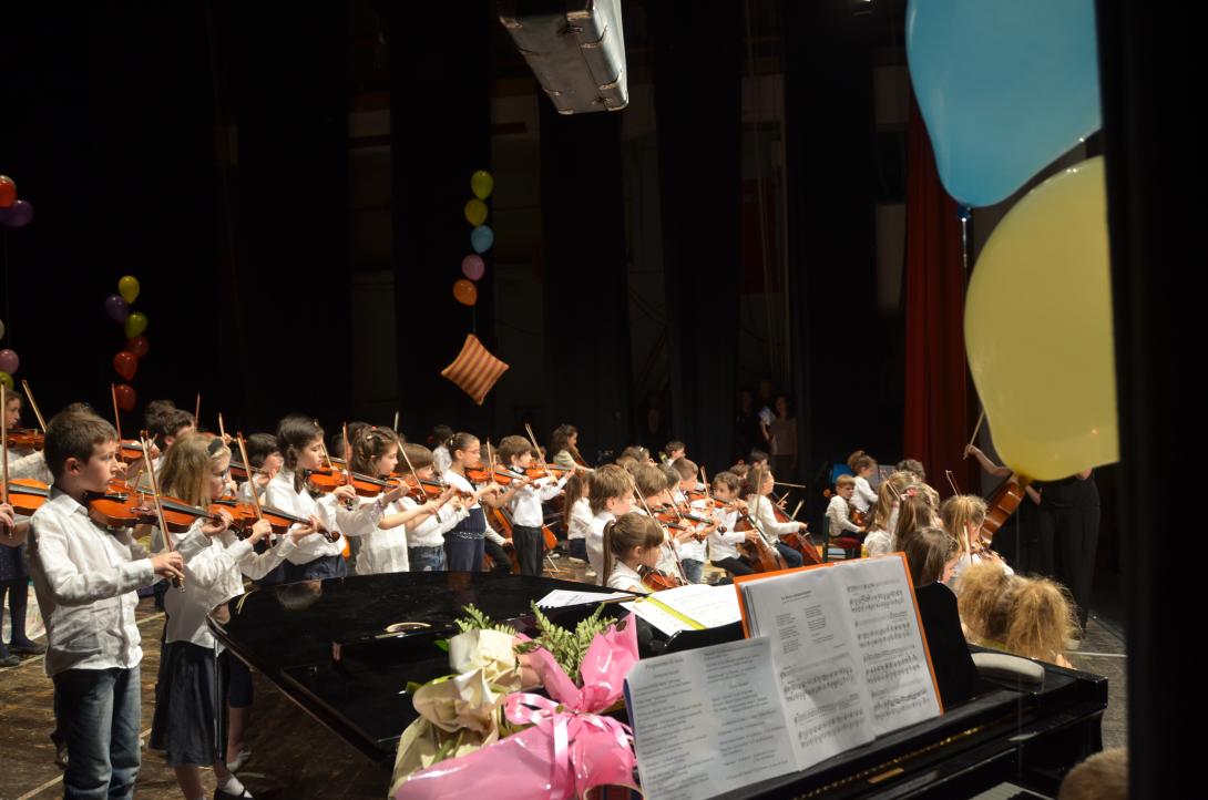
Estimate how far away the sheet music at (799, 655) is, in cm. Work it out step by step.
Opposite edges: (778, 574), (837, 755)
Actual span ≈ 31.7 cm
Apparent span = √((837 - 778)² + (755 - 574)²) = 190 px
Focal length ≈ 950 px
Distance from the camera = focal length × actual span / apparent span = 950 × 31.7 / 190 = 158.5 cm
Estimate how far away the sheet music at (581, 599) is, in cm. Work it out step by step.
Opposite edges: (536, 604), (635, 595)
Actual span ≈ 29.4 cm
Apparent span = √((635 - 536)² + (604 - 595)²) = 99 px
Distance from the camera = focal length × actual span / apparent span = 950 × 29.4 / 99 = 282.1 cm
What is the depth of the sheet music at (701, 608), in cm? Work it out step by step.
Opposite edges: (649, 598), (737, 595)
Actual span ≈ 20.9 cm
Apparent span = √((737 - 649)² + (598 - 595)²) = 88 px
Distance from the camera = focal length × actual span / apparent span = 950 × 20.9 / 88 = 225.6 cm
